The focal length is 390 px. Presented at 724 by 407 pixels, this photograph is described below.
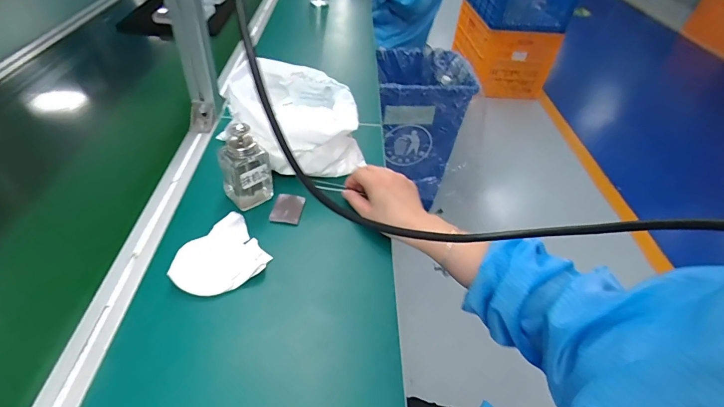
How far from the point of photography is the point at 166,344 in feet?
1.37

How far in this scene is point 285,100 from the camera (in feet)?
2.13

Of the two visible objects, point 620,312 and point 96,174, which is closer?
point 620,312

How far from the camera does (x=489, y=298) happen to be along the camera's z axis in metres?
0.44

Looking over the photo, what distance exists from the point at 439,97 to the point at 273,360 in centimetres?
97.5

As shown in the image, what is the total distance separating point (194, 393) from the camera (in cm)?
40.5

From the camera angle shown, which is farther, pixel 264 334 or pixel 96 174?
pixel 96 174

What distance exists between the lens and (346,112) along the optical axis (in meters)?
0.60

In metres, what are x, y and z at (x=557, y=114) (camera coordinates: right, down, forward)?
(1.107, -0.503, 2.200)

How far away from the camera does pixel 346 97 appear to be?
61.6 centimetres

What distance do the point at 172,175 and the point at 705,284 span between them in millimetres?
619

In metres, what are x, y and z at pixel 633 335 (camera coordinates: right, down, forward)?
(0.202, 0.098, 0.288)

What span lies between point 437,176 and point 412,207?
0.91 meters

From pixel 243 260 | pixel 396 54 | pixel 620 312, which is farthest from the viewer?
pixel 396 54

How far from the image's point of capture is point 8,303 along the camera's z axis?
88.8 centimetres

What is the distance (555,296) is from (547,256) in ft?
0.17

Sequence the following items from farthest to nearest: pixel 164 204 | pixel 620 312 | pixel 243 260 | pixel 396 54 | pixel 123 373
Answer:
pixel 396 54 > pixel 164 204 > pixel 243 260 > pixel 123 373 > pixel 620 312

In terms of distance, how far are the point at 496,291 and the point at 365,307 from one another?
148mm

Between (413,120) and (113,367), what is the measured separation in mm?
1062

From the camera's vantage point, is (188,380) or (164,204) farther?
(164,204)

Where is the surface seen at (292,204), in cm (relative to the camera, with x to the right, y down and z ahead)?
(-9.8, 0.2, 55.2)

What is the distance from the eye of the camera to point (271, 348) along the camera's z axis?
1.446 ft

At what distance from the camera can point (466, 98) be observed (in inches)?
47.20
